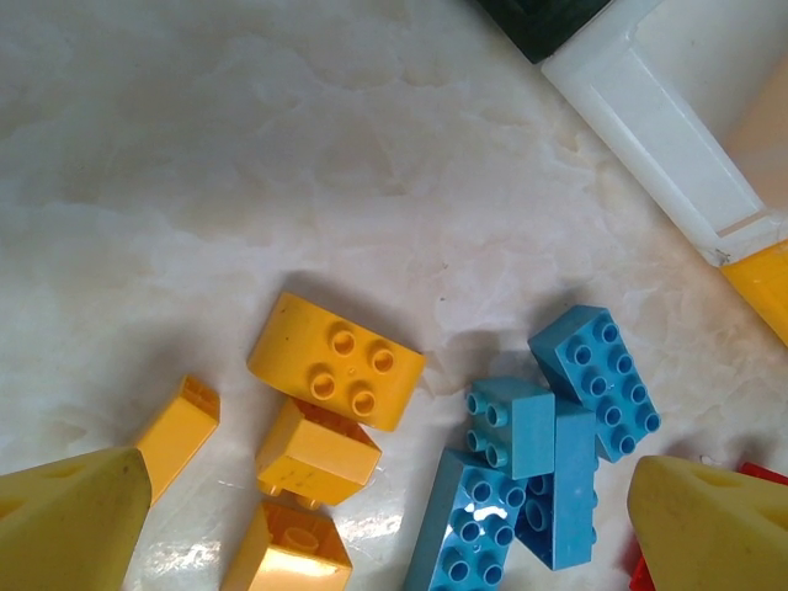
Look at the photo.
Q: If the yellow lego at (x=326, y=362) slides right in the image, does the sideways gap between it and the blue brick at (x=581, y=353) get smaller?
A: yes
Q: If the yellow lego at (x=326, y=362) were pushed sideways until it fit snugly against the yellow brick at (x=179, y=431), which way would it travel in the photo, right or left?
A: left
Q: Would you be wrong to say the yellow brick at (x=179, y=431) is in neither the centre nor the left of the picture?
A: yes
